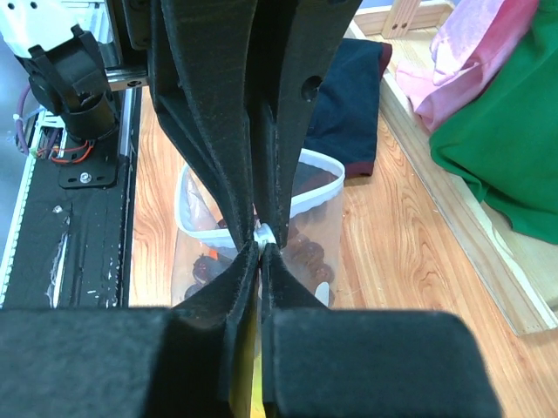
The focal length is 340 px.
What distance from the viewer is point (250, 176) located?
128 millimetres

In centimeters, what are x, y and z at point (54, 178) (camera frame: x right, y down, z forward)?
(-29.3, -3.8, 44.3)

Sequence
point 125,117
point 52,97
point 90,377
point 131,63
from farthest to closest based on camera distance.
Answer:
point 125,117 → point 52,97 → point 131,63 → point 90,377

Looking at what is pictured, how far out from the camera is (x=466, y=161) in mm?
420

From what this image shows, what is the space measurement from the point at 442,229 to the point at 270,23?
0.45 m

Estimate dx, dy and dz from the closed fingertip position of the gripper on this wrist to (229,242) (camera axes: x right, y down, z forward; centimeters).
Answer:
(-1.8, -0.1, 2.7)

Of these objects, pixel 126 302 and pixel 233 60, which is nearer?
pixel 233 60

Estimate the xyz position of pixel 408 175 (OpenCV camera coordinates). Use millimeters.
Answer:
(197, -47, 504)

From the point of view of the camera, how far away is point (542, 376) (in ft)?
1.26

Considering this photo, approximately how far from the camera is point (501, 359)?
1.275ft

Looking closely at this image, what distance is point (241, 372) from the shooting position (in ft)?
0.23

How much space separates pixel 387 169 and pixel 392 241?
11.7 centimetres

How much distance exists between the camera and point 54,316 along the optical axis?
0.108ft

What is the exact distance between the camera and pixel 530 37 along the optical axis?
0.27m

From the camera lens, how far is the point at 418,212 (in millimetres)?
473

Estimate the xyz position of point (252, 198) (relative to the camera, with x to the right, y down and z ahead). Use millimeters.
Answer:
(-10, -3, 136)

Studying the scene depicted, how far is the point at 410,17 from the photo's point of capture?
24.65 inches

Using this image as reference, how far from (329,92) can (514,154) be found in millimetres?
256

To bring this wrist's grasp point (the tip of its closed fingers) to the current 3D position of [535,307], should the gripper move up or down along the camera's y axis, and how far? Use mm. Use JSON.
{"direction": "down", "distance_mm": 91}

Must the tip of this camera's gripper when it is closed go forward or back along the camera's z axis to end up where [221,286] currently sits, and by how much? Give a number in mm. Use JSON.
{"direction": "back", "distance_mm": 55}

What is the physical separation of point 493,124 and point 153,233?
1.332 ft

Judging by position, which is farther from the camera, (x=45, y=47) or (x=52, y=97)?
(x=52, y=97)

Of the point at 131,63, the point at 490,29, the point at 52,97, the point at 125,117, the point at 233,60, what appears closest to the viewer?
the point at 233,60

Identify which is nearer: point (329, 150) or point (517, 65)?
point (517, 65)

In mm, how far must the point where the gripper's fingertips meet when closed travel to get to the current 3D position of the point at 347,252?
304

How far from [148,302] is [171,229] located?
9.3 cm

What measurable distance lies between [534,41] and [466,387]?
33.8 cm
